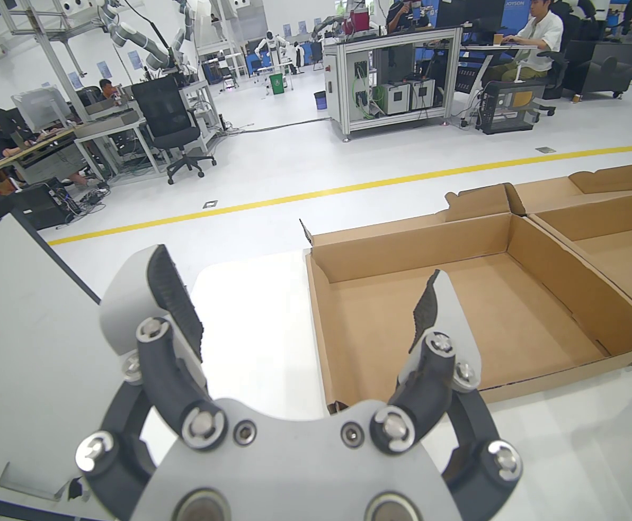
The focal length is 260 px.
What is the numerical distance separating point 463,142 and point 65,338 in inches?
122.68

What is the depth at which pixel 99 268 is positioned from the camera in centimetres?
176.4

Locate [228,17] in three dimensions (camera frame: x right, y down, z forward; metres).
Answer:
(-1.856, -5.181, 4.924)

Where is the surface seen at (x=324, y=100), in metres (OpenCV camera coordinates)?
(0.137, -2.527, 3.917)

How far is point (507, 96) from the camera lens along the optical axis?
2431 mm

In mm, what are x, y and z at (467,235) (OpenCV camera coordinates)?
(231, -38, 395)

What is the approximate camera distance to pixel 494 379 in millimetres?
272

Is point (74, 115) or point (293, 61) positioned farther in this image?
point (293, 61)

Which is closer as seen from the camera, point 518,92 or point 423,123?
point 518,92

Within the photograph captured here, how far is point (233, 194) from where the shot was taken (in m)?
2.329

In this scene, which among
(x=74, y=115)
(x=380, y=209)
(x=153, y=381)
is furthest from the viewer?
(x=74, y=115)

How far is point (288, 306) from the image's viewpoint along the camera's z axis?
1.293 ft

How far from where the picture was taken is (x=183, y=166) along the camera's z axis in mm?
3135

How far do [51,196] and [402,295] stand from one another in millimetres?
3572

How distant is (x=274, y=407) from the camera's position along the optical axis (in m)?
0.286

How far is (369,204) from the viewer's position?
1892 millimetres

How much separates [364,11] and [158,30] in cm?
252.9

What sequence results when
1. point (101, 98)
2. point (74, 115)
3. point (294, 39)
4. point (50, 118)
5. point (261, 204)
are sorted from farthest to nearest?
point (294, 39) > point (101, 98) > point (74, 115) > point (50, 118) > point (261, 204)

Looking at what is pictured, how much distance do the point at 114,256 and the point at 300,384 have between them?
7.251ft

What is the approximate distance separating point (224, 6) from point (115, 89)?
305.8cm

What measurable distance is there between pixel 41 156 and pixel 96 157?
0.749 metres

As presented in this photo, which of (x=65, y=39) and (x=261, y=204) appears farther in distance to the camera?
(x=65, y=39)

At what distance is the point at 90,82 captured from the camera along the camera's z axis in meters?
3.516
